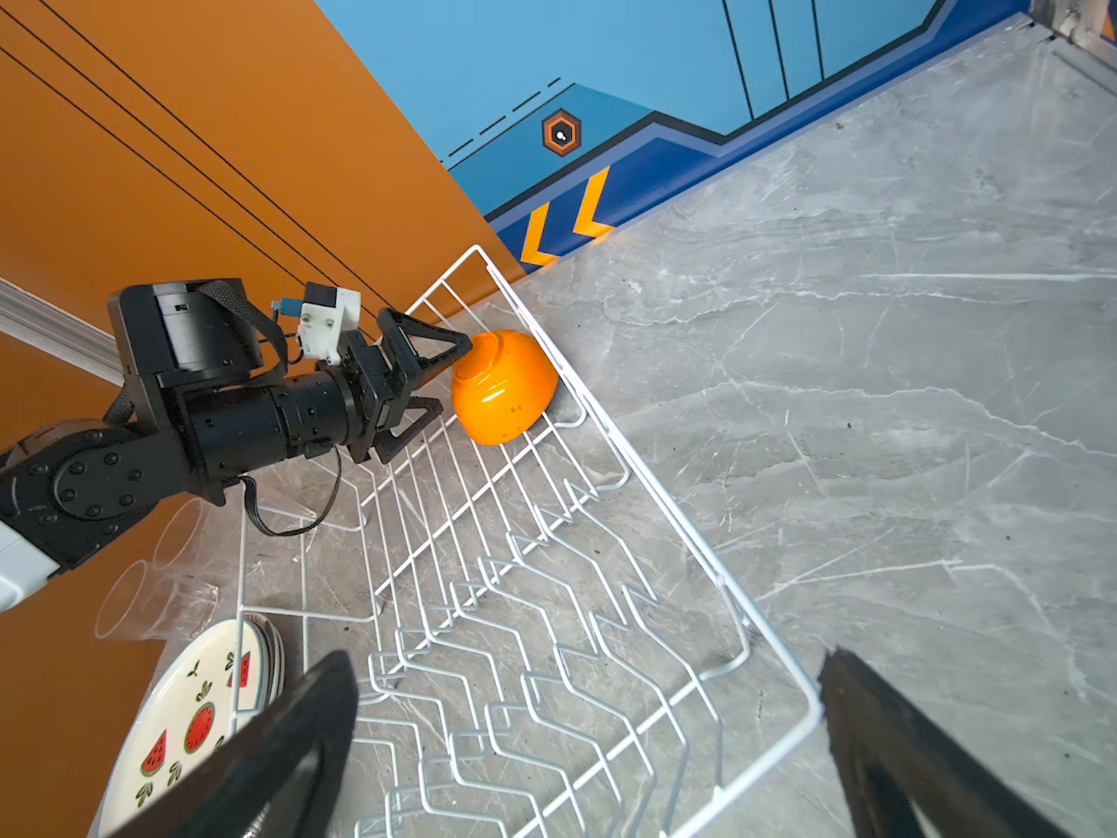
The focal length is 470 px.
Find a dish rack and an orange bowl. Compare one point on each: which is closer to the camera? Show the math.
Dish rack: at (586, 691), depth ≈ 32.7 cm
Orange bowl: at (502, 388), depth ≈ 42.5 cm
Depths: 32.7 < 42.5
Closer to the camera: dish rack
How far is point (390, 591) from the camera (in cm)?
46.9
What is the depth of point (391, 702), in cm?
40.3
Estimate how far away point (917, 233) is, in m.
0.366
